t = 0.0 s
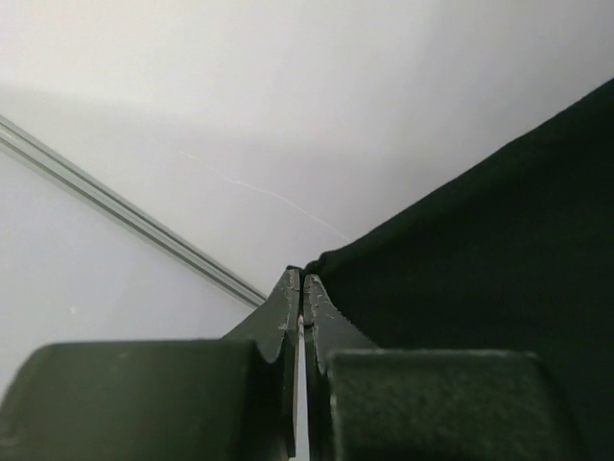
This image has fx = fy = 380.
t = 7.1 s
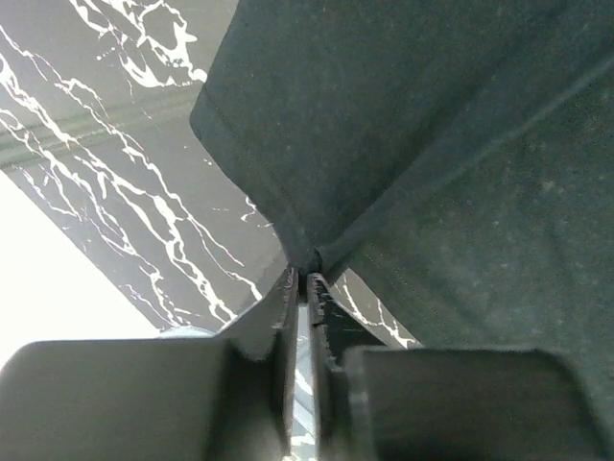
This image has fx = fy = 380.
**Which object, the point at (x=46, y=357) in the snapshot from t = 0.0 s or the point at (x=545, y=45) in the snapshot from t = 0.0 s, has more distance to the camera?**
point at (x=545, y=45) in the snapshot from t = 0.0 s

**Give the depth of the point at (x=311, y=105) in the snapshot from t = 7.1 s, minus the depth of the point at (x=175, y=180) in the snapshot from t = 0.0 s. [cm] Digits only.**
-47.3

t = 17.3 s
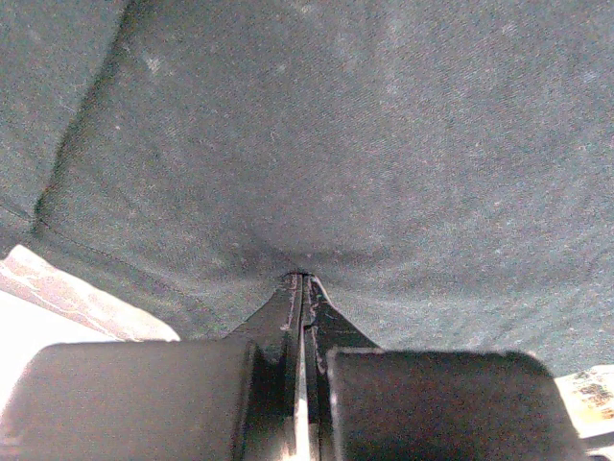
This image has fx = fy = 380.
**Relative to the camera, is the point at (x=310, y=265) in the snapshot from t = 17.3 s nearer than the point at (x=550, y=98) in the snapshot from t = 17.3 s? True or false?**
False.

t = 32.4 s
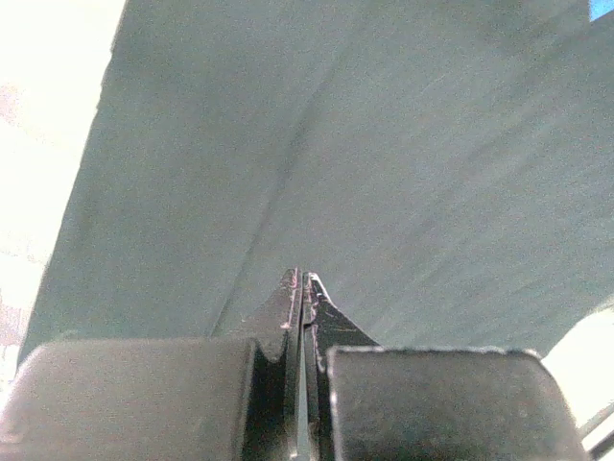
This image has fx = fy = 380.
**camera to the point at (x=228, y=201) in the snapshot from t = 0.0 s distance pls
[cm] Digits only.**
68.4

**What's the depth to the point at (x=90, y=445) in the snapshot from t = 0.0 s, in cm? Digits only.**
2.9

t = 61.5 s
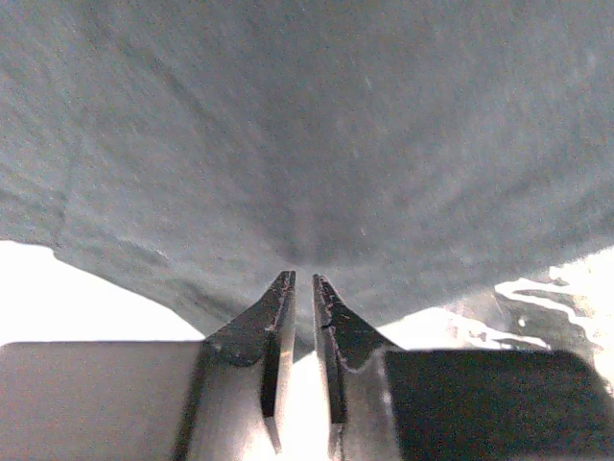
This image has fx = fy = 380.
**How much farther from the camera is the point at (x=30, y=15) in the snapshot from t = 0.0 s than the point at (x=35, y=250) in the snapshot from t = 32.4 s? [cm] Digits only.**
21.1

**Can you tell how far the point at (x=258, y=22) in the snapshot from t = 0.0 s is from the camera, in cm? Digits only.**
52.9

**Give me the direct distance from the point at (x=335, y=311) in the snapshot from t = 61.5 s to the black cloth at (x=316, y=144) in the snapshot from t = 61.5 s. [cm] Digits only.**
4.9

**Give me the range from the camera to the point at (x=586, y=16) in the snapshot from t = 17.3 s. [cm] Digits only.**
8.4

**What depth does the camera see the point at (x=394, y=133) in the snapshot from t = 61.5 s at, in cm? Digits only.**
10.2

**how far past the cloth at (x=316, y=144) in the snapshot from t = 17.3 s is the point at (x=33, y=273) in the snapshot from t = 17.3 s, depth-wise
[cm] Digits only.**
4.9

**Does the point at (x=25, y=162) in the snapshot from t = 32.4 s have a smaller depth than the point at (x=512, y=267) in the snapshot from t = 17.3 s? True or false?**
False.

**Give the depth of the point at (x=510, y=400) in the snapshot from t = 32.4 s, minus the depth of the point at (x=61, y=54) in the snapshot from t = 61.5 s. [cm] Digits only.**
-7.4

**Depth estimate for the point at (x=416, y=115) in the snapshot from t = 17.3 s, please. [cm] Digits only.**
10.2

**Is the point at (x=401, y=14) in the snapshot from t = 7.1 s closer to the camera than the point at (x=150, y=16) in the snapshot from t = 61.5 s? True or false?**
False.

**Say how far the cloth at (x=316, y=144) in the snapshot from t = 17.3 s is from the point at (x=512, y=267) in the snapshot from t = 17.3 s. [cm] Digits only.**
8.8

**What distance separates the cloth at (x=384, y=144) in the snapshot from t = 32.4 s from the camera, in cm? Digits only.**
23.8

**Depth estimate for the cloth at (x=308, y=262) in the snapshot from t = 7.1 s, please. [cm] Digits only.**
19.8

